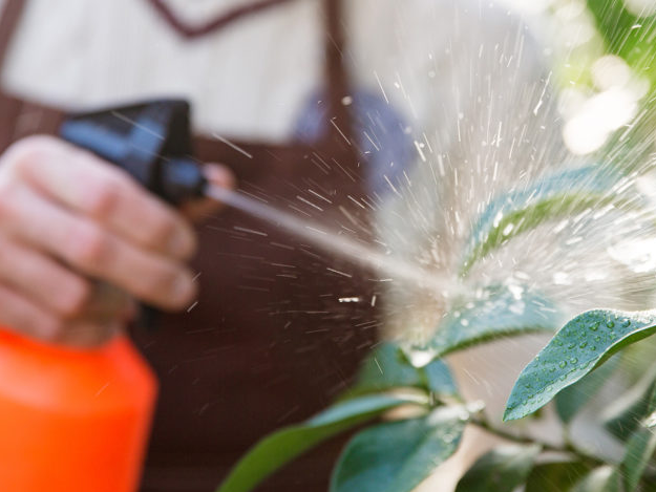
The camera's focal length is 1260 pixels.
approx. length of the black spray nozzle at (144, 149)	4.3 inches
